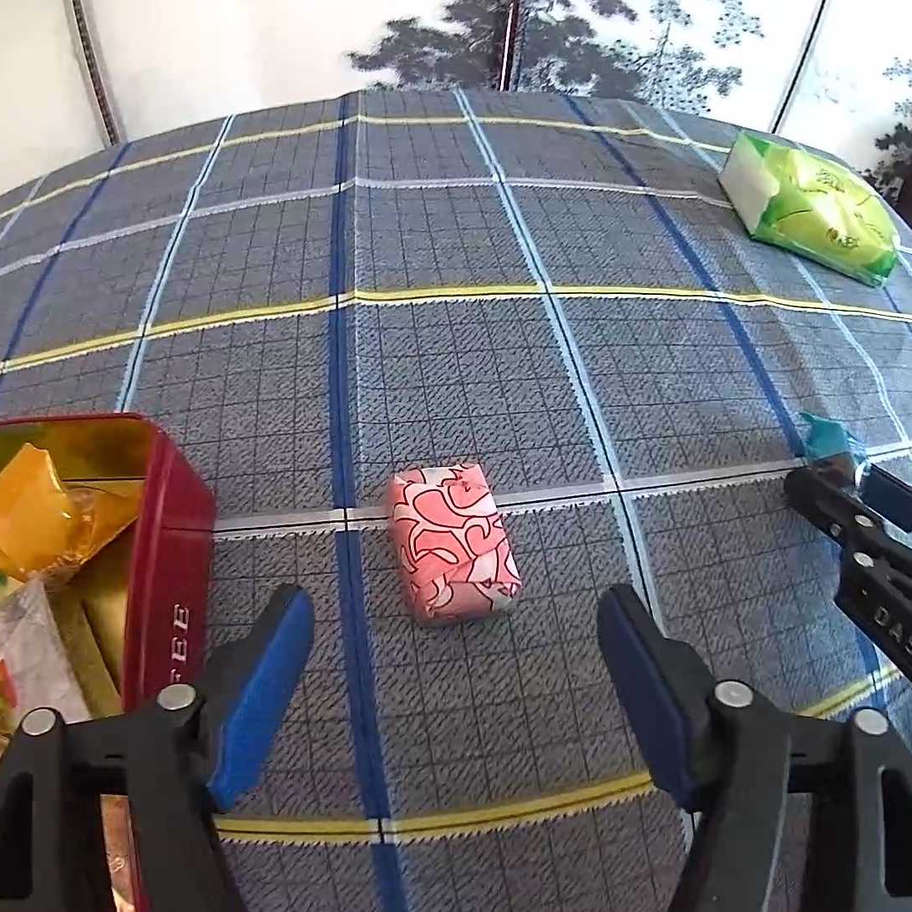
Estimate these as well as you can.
how wide would u say the pink packet at (453, 552) is
Measure in cm.
Roughly 3.5 cm

So how far is the tin at (161, 527) from the pink packet at (453, 552) in cm?
Roughly 8.8 cm

Give the true size of the pink packet at (453, 552) along its longest axis. Measure in cm.
Roughly 5.0 cm

